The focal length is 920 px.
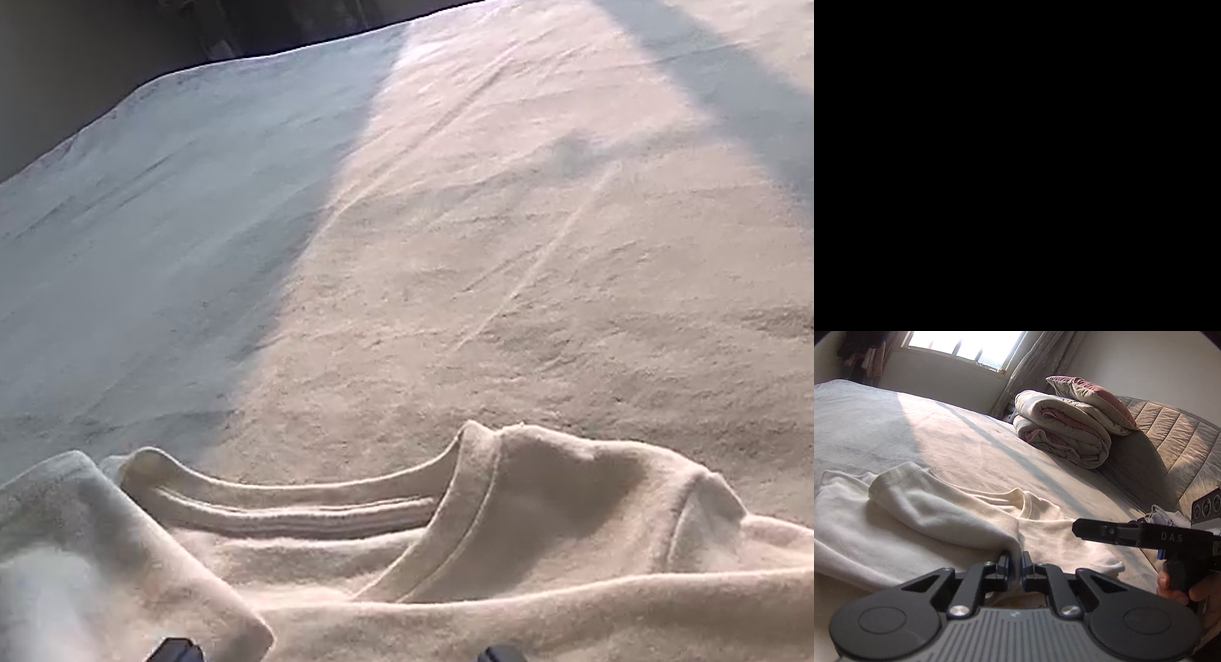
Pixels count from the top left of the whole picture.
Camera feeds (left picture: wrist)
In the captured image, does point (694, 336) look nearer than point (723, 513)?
No

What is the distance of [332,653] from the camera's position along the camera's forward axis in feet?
0.721

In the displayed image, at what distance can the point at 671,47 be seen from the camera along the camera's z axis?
692 millimetres

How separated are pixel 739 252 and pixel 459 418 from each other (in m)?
0.133

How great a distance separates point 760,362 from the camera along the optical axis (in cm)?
27.6

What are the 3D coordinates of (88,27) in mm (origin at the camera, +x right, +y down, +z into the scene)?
(-850, -848, 2319)

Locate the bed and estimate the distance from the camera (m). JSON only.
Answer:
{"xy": [761, 211], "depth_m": 0.370}

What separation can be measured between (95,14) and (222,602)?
244.5 cm

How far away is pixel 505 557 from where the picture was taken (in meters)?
0.230

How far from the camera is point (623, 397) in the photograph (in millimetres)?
289

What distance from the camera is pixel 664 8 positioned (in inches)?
33.53

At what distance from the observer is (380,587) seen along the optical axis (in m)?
0.232

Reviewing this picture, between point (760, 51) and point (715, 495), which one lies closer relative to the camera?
point (715, 495)

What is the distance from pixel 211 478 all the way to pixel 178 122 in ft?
3.351

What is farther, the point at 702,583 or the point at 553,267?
the point at 553,267

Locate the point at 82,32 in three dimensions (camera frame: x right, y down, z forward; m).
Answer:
(-0.860, -0.828, 2.299)

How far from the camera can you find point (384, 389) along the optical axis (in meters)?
0.345

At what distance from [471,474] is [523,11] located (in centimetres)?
98.3
